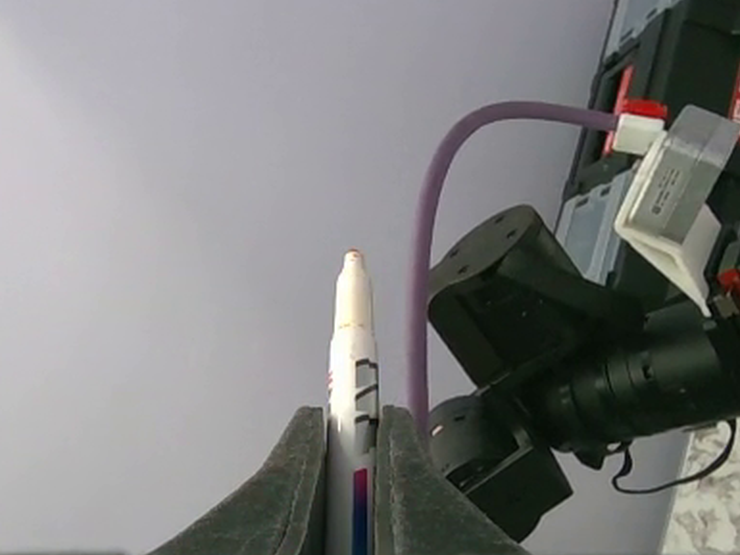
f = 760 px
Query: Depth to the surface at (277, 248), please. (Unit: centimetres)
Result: 76.3 cm
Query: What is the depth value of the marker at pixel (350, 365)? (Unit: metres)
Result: 0.149 m
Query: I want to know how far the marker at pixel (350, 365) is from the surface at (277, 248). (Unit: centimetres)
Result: 62.2 cm
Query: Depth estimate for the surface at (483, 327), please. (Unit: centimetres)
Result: 34.3 cm
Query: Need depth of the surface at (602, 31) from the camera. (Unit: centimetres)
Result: 84.1 cm
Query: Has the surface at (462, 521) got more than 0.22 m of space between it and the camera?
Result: no
